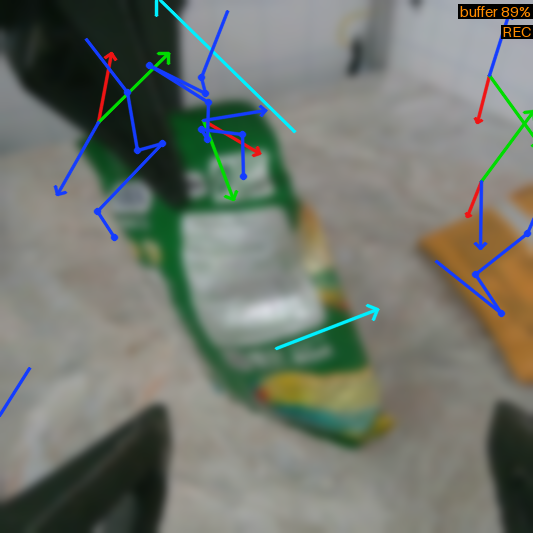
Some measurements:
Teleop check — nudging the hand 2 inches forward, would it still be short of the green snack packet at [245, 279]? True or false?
true
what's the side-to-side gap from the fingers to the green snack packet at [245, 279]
left 1.2 inches
